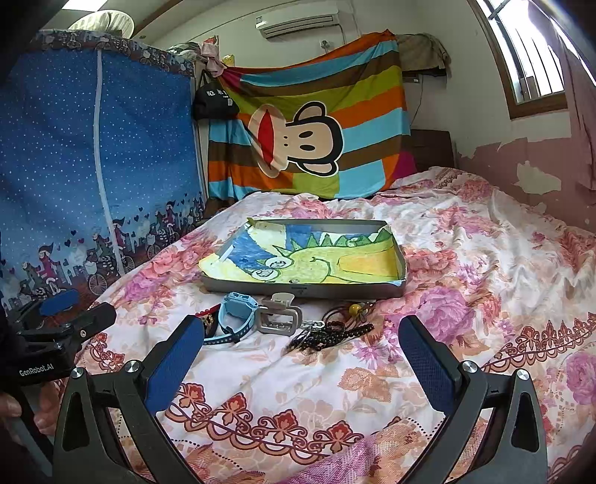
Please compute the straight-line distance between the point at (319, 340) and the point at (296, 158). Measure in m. Approximately 1.437 m.
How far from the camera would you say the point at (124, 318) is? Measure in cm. It's roughly 29.3 cm from the lens.
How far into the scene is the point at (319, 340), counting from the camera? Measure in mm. Looks like 252 mm.
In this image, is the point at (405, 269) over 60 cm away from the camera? No
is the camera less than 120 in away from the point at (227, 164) Yes
